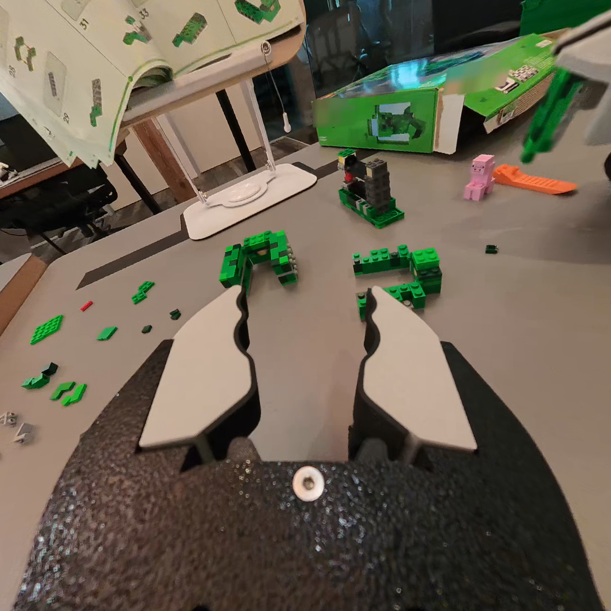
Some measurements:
Of the spot at (x=342, y=16) and the spot at (x=298, y=336), the one in front from the camera's view is the spot at (x=298, y=336).
Looking through the camera, the spot at (x=55, y=46) is about 258 mm away.
The distance from the camera to the spot at (x=545, y=66) comes out to 324 mm.
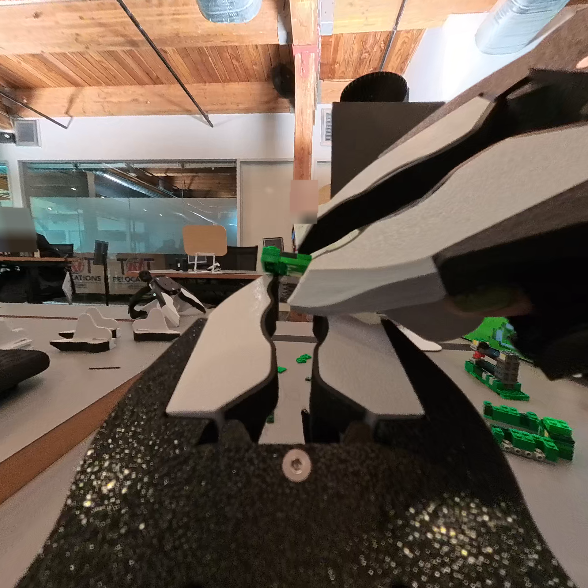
Of the spot at (x=24, y=320) and the spot at (x=399, y=164), the one in front from the camera's view is the spot at (x=399, y=164).
Looking through the camera, the spot at (x=446, y=85) is about 2367 mm away.
The distance from the camera to the spot at (x=552, y=1) comes out to 1837 mm.
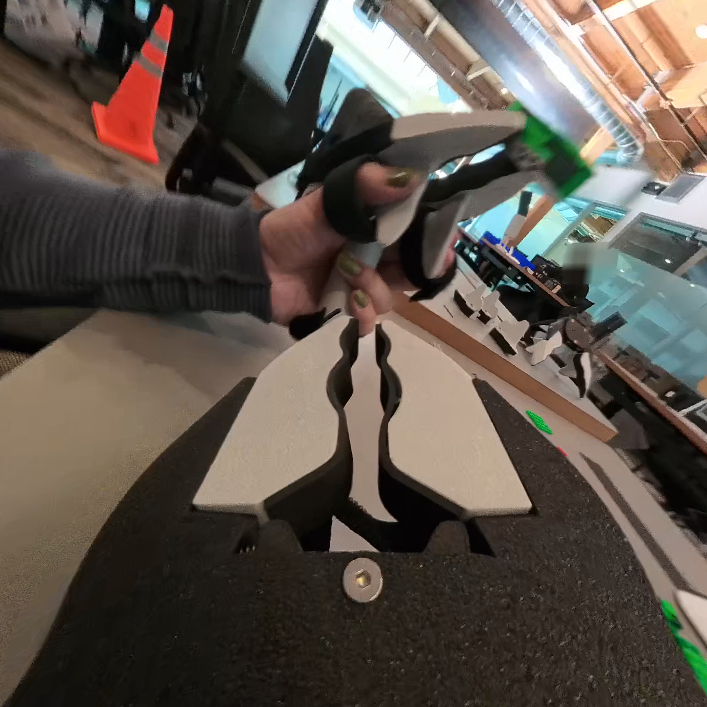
Of the spot at (x=103, y=512) and the spot at (x=316, y=246), the one in front from the camera's view is the spot at (x=103, y=512).
Looking through the camera, the spot at (x=104, y=458) is about 138 mm away.
The distance from the camera to the spot at (x=208, y=16) comes out to 2182 mm.
